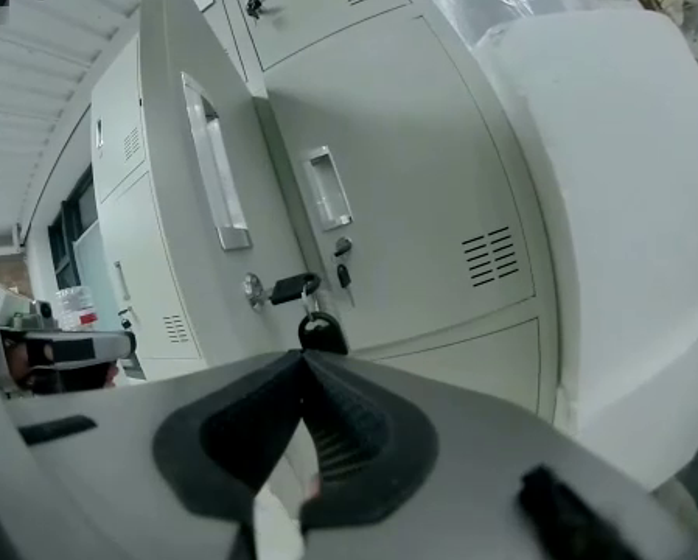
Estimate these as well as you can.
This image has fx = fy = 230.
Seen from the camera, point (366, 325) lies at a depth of 32.6cm.
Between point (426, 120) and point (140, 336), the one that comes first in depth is point (426, 120).
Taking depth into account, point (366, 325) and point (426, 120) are 27.6cm apart.
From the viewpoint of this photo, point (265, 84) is 27.0cm away.
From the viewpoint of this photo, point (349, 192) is 28.6cm away.
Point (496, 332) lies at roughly 30.2cm from the camera.
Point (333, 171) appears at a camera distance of 28.2cm.
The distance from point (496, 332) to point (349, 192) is 26.7cm.
